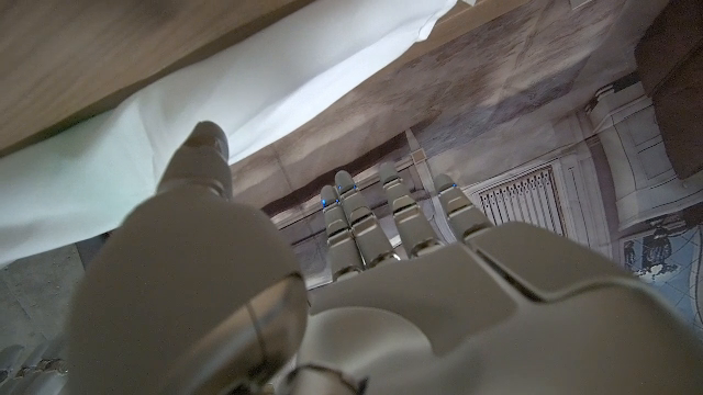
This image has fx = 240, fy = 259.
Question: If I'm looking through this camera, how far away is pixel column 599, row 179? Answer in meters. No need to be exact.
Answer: 0.49 m

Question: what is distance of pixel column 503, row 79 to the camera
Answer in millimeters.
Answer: 493 mm

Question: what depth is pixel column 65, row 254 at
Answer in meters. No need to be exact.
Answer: 0.69 m

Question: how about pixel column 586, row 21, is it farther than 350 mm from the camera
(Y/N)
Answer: Y

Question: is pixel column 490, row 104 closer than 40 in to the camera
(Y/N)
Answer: Y

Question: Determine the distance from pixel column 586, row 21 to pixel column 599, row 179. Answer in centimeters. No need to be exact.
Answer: 28 cm

